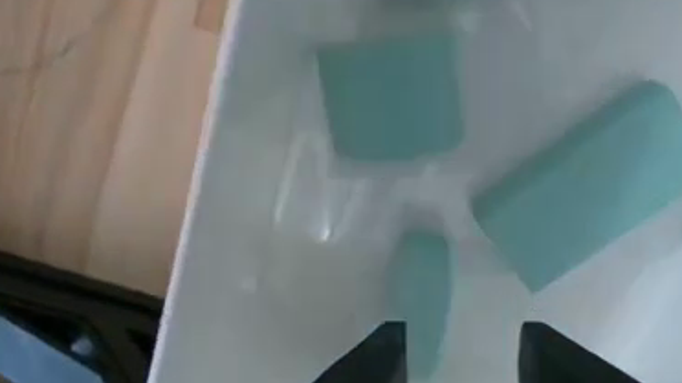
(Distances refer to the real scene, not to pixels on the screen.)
Measured point to point, the point at <354, 281> and the point at <538, 332> are 4 inches apart.
Looking through the camera, the point at <318, 92> is about 7 inches away.
Looking through the camera, the point at <538, 332> is about 4 inches away.
The point at <354, 281> lies at roughly 7 inches from the camera.
The estimated depth of the point at <670, 138> from the camera is 6 inches.
